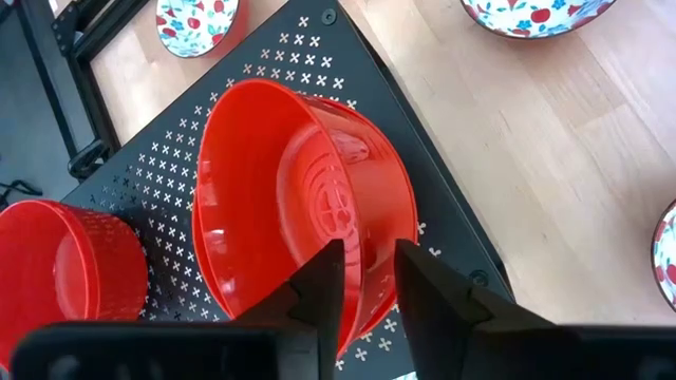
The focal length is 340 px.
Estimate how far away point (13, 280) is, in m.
0.257
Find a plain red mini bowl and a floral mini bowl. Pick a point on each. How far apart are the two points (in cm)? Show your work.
Plain red mini bowl: pixel (268, 220), depth ≈ 18.1 cm
Floral mini bowl: pixel (201, 24), depth ≈ 42.5 cm
Gap in the image plane ≈ 26.4 cm
Depth gap = 42.5 - 18.1 = 24.4 cm
Straight-line distance = √(gap in the image plane² + depth gap²) = √(26.4² + 24.4²) = 35.9 cm
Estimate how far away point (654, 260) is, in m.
0.224
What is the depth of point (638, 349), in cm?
3.4
